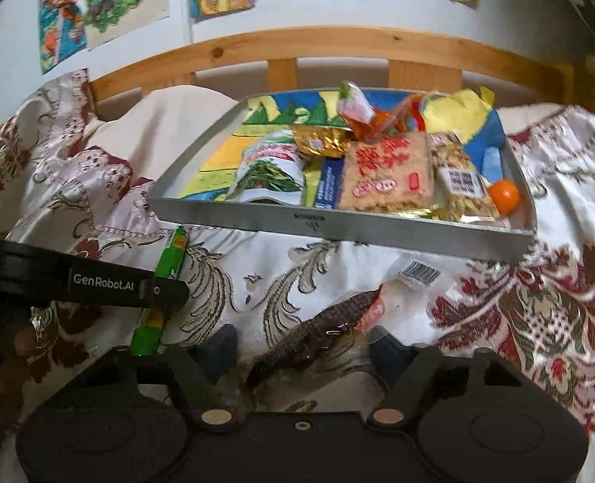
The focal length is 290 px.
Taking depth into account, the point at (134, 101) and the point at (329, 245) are 52.9 cm apart.
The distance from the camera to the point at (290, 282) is 19.7 cm.
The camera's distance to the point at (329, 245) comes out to 21.7 cm.
